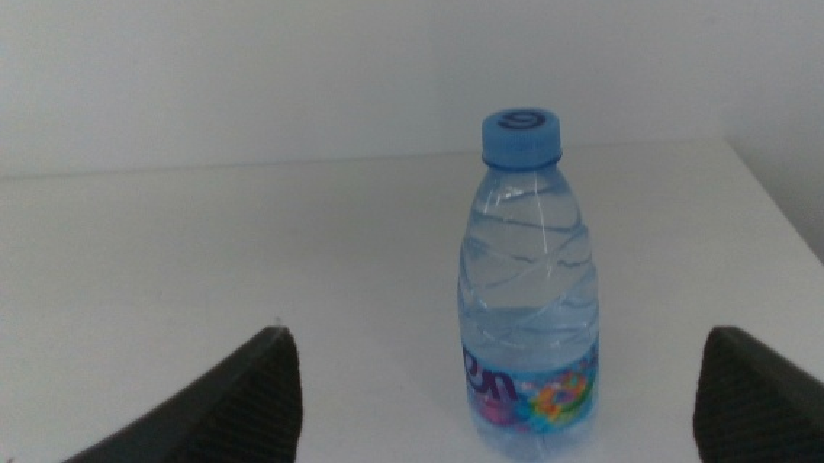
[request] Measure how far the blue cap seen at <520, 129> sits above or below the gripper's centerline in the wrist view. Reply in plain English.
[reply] The blue cap seen at <520, 129> is 1.0 centimeters up.
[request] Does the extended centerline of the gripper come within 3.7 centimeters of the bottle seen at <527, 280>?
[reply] no
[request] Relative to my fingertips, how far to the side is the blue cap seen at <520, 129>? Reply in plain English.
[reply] Roughly 1.4 centimeters to the right for the blue cap seen at <520, 129>.
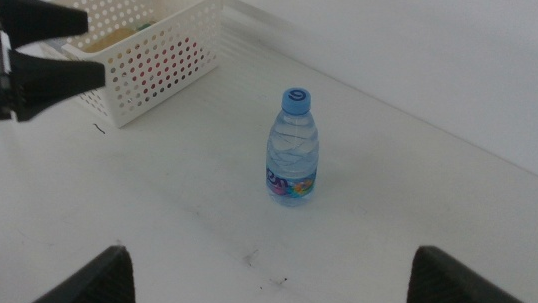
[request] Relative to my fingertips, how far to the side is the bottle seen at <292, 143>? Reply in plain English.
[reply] Roughly 4.4 centimeters to the right for the bottle seen at <292, 143>.
